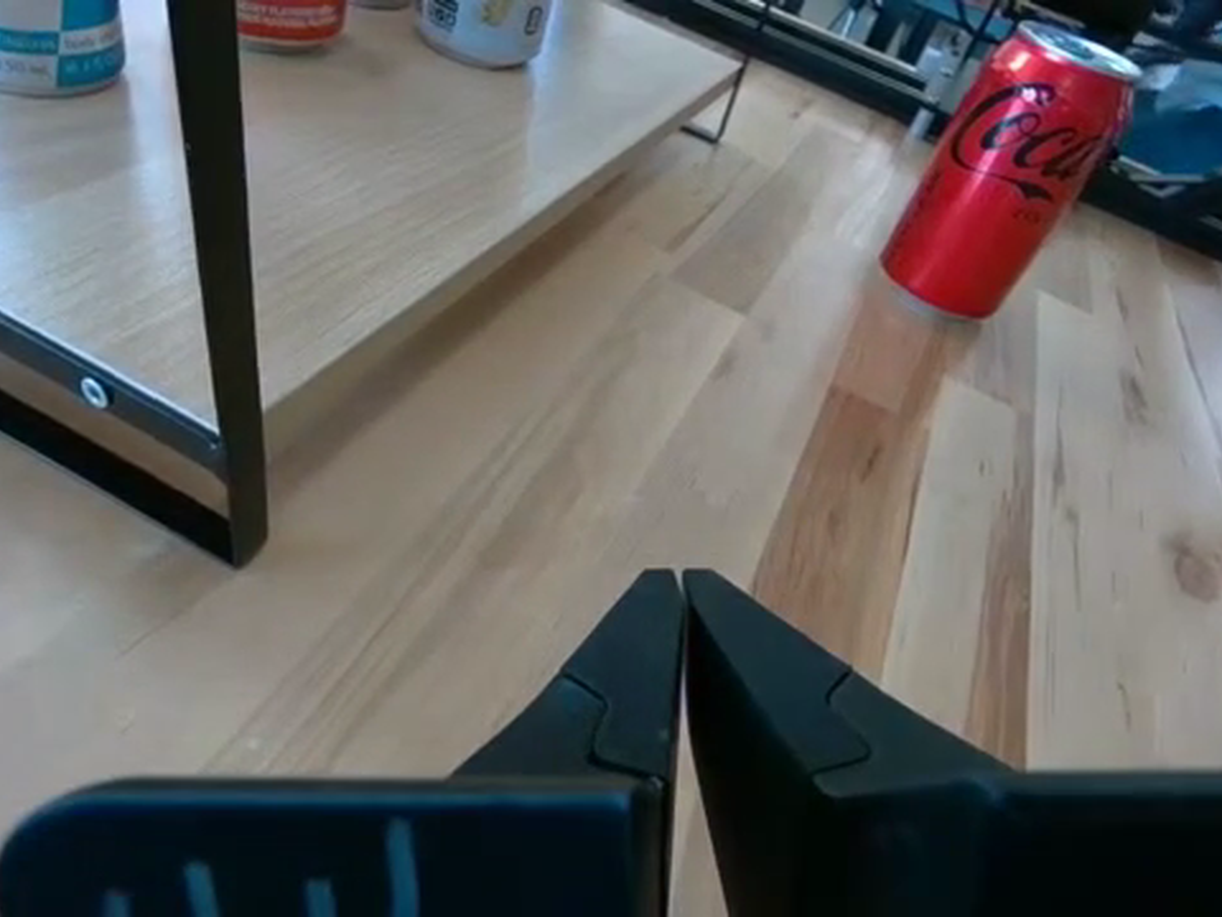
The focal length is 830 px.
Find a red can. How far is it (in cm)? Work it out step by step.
Pixel: (1042, 115)
Endpoints: (946, 132), (1068, 207)
Span in the image = sqrt((1068 - 946)^2 + (207 - 132)^2) = 143 px
Real span: about 6.3 cm
Depth = focal length * real span / span in the image = 830 * 6.3 / 143 = 36.6 cm
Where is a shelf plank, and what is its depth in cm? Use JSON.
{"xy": [426, 156], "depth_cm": 28.3}
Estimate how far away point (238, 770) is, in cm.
16.7
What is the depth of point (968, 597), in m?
0.27
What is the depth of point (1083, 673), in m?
0.26
